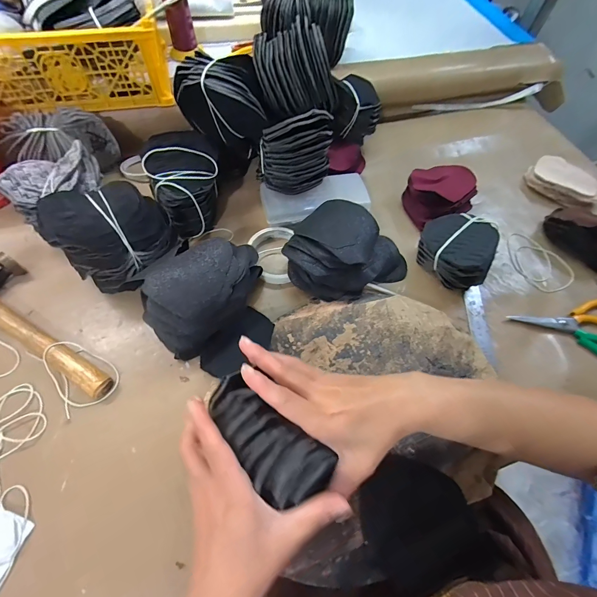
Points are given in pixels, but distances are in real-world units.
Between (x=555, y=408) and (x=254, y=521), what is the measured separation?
10.65 inches

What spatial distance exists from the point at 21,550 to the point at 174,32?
730 millimetres

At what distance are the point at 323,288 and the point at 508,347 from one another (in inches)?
10.14

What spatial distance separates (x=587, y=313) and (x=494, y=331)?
14.5cm

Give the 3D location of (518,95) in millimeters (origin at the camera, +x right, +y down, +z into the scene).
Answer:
(421, -388, 617)

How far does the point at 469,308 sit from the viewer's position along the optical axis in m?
0.457

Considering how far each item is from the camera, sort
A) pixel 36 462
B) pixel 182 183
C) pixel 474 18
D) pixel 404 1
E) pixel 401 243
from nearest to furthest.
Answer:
pixel 36 462
pixel 182 183
pixel 401 243
pixel 474 18
pixel 404 1

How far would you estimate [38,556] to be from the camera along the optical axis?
11.74 inches

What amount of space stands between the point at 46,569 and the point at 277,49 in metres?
0.598

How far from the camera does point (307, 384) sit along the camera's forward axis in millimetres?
288

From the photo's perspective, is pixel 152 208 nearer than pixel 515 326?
Yes

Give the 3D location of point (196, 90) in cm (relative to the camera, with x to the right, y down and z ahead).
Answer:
(-12.4, -25.4, 39.3)

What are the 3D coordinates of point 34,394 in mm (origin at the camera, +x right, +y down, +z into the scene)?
(-302, 110, 368)

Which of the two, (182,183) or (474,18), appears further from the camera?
(474,18)

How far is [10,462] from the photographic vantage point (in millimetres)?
336

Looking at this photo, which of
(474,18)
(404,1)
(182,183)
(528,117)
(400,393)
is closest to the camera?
(400,393)

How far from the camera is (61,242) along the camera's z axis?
0.342 meters

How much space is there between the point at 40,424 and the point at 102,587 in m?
0.175

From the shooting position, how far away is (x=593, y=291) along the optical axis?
1.531 ft

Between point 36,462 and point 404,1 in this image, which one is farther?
point 404,1

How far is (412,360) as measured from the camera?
0.401 metres

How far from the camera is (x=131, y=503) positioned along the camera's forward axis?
32.7cm

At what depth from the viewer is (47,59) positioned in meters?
0.428
